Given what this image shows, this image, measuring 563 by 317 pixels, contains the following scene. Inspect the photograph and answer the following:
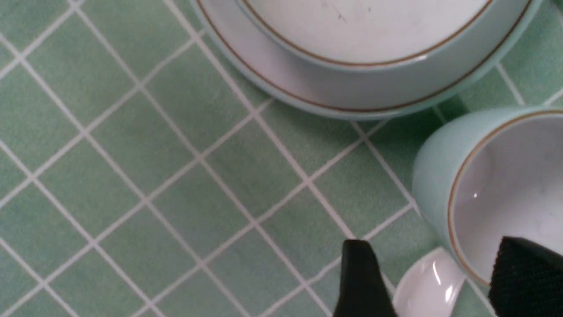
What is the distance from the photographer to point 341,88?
0.197 meters

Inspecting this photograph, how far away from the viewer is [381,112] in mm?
197

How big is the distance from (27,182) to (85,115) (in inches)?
1.99

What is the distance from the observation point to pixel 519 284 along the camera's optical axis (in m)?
0.097

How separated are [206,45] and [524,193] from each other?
0.188 meters

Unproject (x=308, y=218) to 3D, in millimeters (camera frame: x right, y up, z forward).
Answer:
(11, -30, 228)

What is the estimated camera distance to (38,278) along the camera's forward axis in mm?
230

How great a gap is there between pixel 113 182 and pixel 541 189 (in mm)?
228

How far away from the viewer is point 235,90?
0.213 metres

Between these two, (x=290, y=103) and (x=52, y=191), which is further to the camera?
(x=52, y=191)

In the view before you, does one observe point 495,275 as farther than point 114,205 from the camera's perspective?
No

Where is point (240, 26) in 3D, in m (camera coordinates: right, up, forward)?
(-0.023, 0.066, 0.191)

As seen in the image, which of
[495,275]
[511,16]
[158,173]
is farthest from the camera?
[158,173]

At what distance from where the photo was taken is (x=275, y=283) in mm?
235

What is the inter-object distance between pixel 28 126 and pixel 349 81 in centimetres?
17.0

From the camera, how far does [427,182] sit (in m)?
0.176

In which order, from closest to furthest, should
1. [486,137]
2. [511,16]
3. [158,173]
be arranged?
[486,137] → [511,16] → [158,173]

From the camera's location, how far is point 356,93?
0.646 feet

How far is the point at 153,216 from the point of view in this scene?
225mm

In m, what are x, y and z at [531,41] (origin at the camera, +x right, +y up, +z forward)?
(0.129, 0.066, 0.212)

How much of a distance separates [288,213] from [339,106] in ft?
0.224

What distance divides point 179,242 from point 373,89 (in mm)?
136

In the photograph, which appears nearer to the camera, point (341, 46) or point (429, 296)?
point (341, 46)
